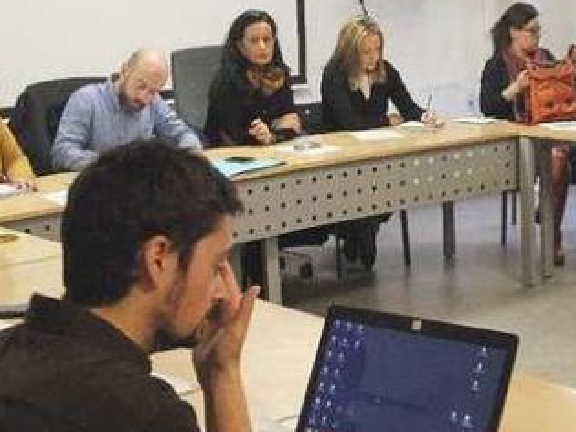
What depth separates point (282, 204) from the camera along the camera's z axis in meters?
4.94

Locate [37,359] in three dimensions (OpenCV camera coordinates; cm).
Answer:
(-25, 14, 139)

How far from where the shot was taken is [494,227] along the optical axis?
272 inches

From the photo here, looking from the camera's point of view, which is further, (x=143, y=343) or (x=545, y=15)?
(x=545, y=15)

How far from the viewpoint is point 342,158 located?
507 centimetres

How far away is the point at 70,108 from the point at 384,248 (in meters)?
1.98

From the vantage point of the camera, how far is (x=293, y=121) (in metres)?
5.68

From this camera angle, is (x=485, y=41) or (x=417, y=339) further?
(x=485, y=41)

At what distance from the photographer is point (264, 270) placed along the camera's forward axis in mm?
5211

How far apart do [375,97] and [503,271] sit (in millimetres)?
935

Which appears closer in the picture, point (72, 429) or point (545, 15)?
point (72, 429)

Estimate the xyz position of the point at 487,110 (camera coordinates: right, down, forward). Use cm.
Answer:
(90, -48, 626)

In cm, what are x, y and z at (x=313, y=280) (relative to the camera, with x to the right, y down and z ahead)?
(11, 28, 596)

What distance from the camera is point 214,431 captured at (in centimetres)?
163

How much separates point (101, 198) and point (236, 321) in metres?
0.27

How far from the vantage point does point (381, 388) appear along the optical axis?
1.98m

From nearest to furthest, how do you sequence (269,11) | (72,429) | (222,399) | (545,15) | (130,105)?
(72,429)
(222,399)
(130,105)
(269,11)
(545,15)

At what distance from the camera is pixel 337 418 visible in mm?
2022

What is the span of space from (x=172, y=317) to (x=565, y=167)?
4512 millimetres

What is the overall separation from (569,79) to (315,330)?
11.2 ft

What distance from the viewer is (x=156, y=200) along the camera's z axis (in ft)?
4.91

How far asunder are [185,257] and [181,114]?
14.9 ft

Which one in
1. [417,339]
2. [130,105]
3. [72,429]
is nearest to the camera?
[72,429]
